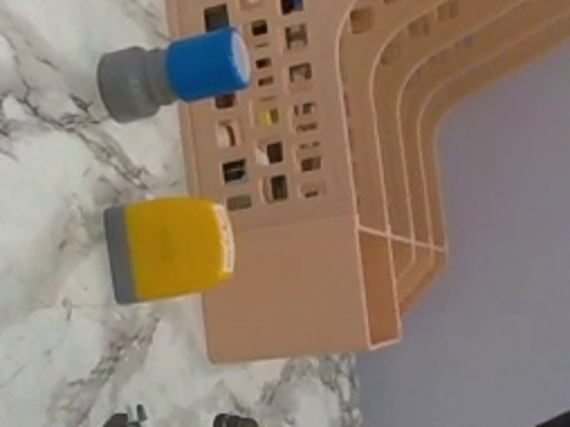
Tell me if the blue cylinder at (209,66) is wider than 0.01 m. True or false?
True.
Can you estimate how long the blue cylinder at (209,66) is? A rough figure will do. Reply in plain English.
I'd say 0.04 m.
